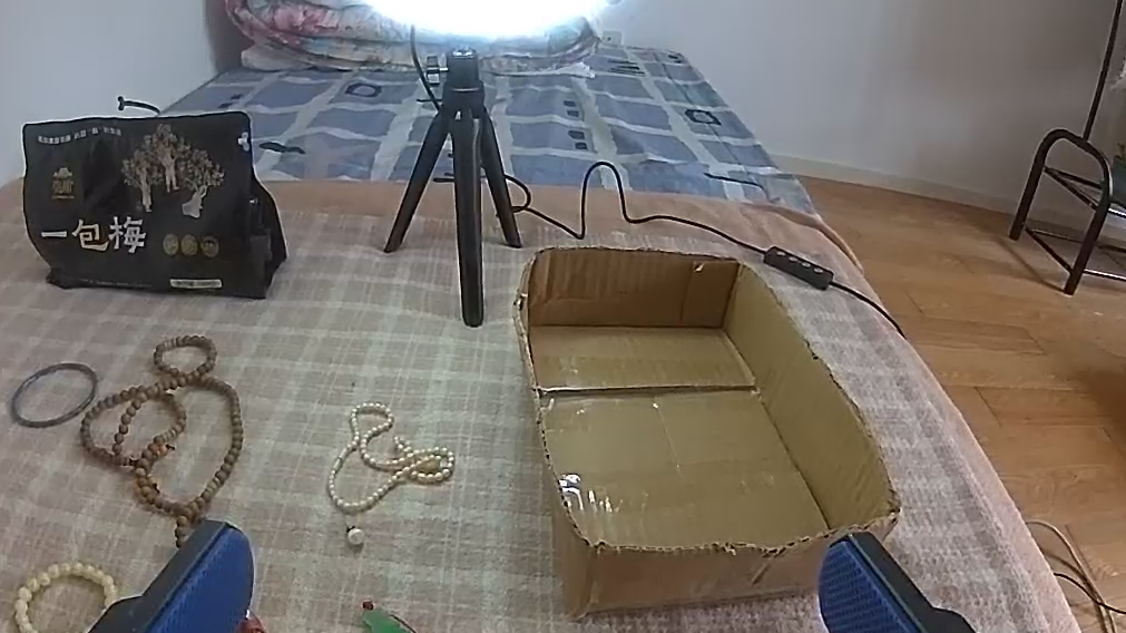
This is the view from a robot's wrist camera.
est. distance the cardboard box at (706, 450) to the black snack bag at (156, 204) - 0.452 metres.
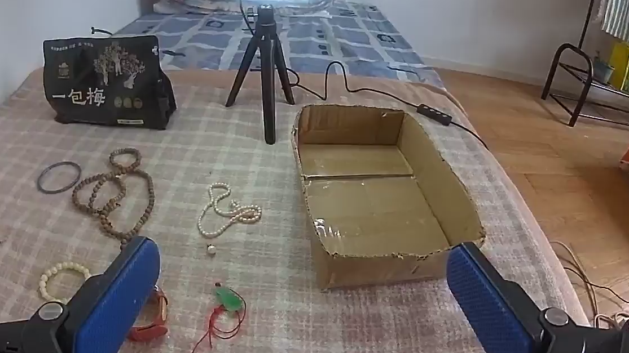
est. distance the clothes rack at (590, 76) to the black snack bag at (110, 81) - 1.955 metres.
